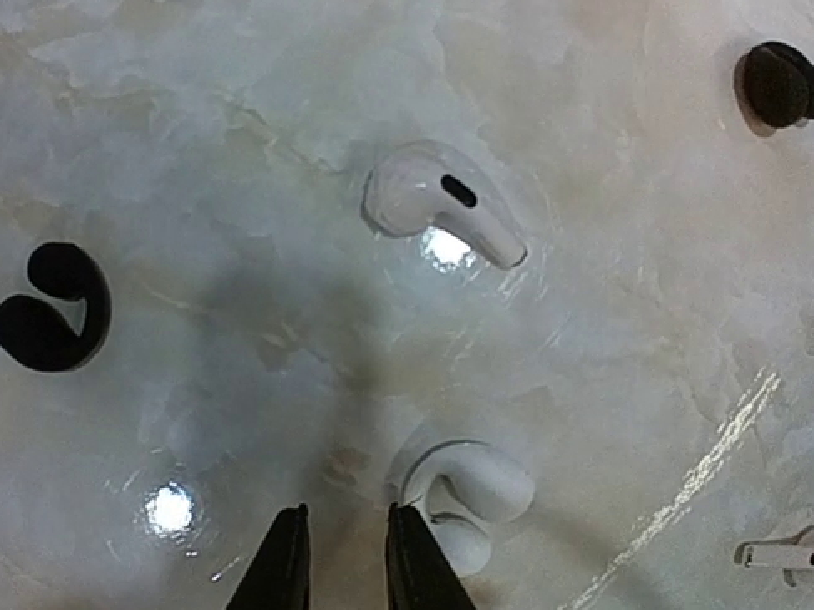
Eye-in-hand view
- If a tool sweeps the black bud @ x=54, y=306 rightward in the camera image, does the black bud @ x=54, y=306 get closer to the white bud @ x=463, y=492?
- yes
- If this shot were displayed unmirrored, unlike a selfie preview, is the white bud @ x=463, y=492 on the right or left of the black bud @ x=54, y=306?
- right
